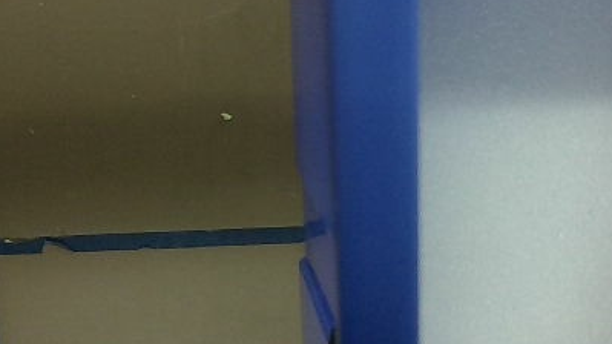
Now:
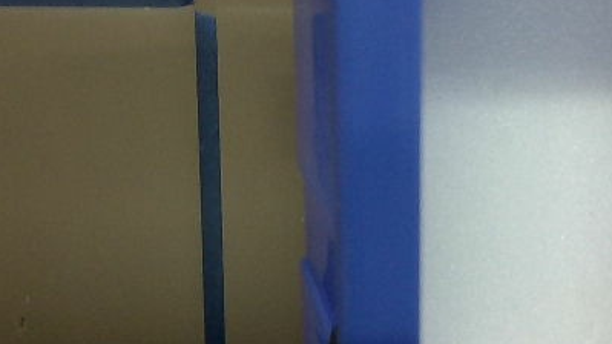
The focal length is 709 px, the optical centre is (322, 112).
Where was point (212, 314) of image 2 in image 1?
out of view
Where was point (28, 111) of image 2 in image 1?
out of view
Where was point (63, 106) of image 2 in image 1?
out of view
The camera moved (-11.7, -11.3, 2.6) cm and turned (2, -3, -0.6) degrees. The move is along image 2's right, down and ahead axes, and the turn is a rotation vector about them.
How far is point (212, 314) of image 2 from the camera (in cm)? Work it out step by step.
Same point in image 1: out of view, so can't triangulate
Estimated depth ≈ 35.9 cm
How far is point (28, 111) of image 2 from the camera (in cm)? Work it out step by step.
Same point in image 1: out of view, so can't triangulate
Estimated depth ≈ 33.9 cm
